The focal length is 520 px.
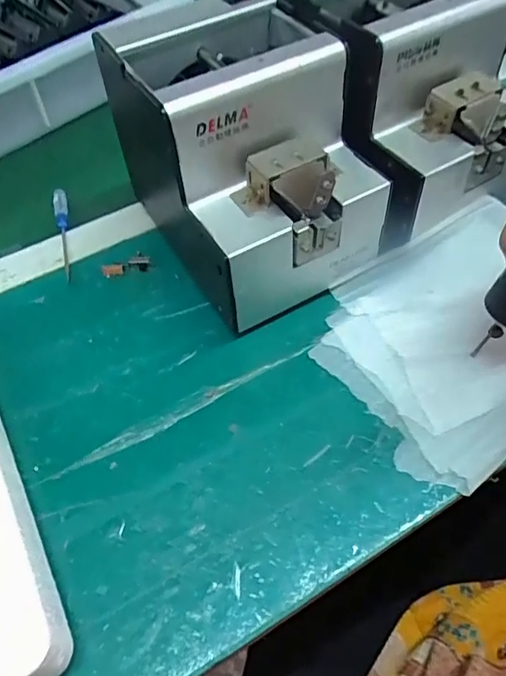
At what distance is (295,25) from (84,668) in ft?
1.294

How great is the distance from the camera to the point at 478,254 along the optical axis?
0.397 meters

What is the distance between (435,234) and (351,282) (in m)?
0.075

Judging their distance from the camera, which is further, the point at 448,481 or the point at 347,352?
the point at 347,352

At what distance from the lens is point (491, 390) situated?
1.102 ft

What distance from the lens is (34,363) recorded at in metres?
0.366

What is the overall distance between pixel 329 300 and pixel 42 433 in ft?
0.714

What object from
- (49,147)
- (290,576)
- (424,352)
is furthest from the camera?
(49,147)

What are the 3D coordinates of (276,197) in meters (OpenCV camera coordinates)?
(0.015, -0.086, 0.320)

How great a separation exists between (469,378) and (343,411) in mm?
86

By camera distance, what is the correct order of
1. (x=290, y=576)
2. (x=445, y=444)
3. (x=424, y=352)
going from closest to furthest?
(x=290, y=576) < (x=445, y=444) < (x=424, y=352)

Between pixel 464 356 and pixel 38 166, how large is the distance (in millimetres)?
506

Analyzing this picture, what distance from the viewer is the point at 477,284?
0.380m

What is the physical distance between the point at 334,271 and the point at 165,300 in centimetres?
12.8

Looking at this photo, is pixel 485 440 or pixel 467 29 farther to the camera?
pixel 467 29

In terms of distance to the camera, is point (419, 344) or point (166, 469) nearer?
point (166, 469)

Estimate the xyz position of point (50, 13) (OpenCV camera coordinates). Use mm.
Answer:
(-202, -323, 516)

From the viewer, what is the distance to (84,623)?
0.275 metres

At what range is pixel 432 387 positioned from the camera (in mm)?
339

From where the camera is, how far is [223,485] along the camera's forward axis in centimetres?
31.3

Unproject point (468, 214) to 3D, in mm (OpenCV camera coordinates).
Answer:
(163, -94, 399)

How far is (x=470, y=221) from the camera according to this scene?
0.400 meters

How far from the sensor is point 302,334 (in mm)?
375
